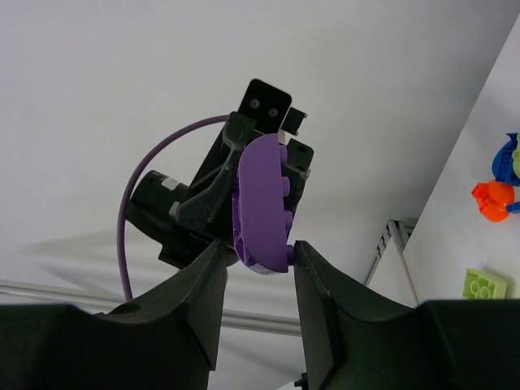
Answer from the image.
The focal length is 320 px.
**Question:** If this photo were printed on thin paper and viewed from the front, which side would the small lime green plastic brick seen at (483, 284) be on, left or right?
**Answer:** right

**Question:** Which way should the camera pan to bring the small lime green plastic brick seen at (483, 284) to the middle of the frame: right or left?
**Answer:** right

